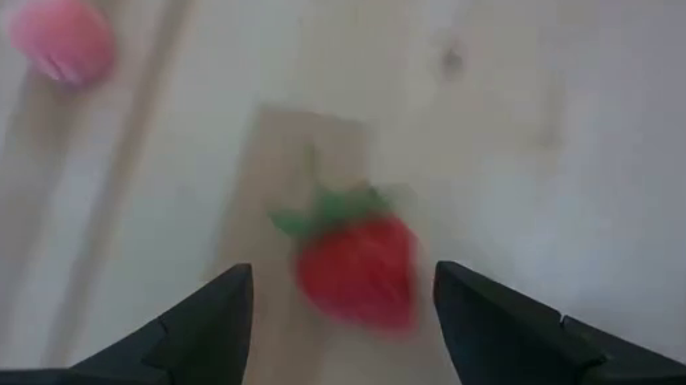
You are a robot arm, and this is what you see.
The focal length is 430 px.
How far does the camera sit from the red strawberry @ (358, 267), in inches? A rough figure will do.
=> The red strawberry @ (358, 267) sits about 4in away.
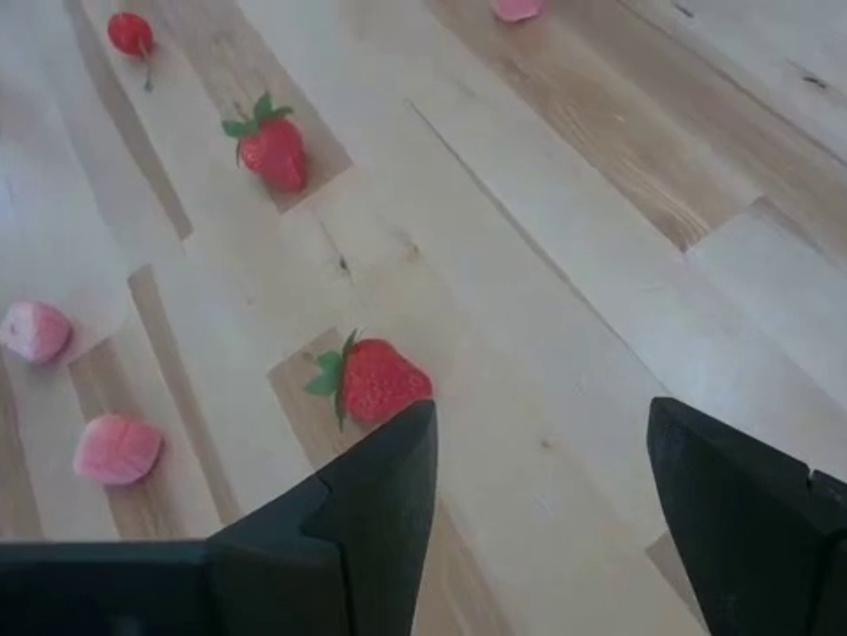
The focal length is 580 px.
How far does the camera sit from the strawberry @ (380, 382), in inches? A rough figure will do.
=> The strawberry @ (380, 382) sits about 9in away.
